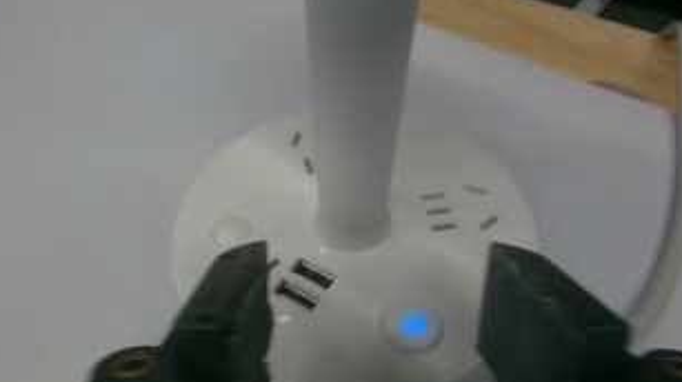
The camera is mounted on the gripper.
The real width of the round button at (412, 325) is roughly 1.6 cm.
